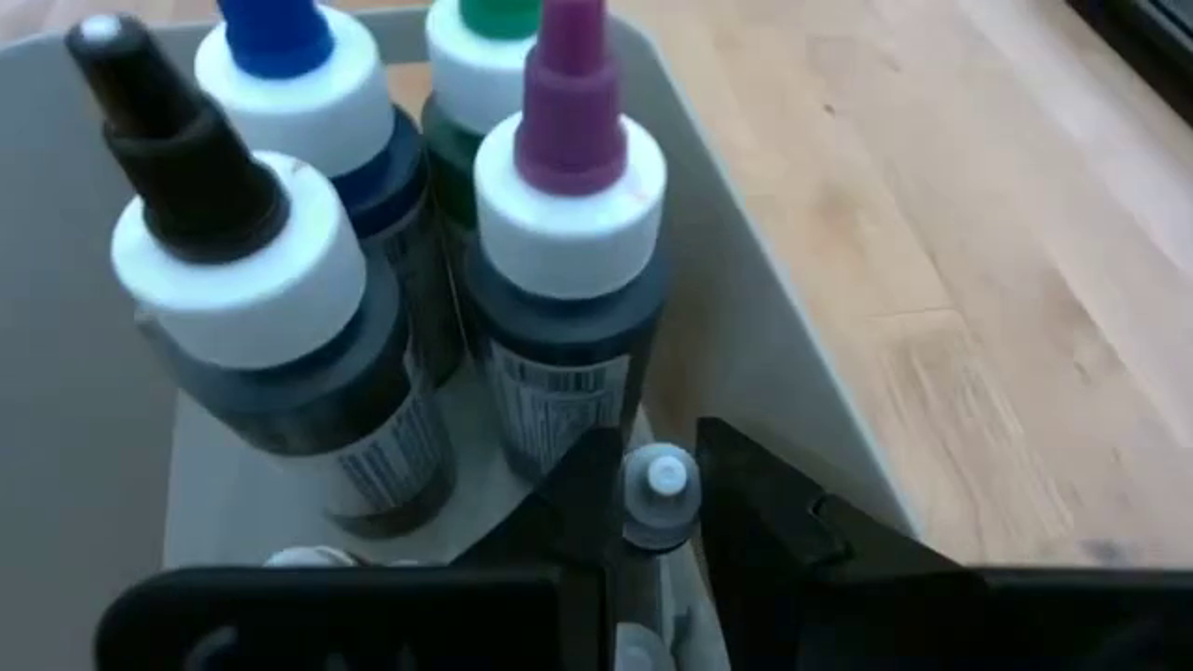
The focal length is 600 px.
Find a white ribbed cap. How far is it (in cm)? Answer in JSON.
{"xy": [317, 118], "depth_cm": 8.8}
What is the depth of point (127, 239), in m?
0.072
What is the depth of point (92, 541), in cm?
12.5
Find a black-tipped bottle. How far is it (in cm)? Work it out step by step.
Pixel: (274, 325)
Endpoints: (152, 342), (341, 209)
Span in pixels = √((341 - 152)² + (342 - 209)²) = 231 px
Actual span ≈ 3.0 cm
Depth = focal length × actual span / span in pixels = 600 × 3.0 / 231 = 7.8 cm
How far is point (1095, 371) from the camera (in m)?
0.193
